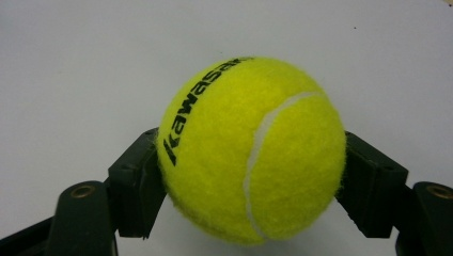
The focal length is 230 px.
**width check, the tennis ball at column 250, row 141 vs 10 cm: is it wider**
no

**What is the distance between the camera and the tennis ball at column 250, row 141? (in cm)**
Close to 6.1 cm.

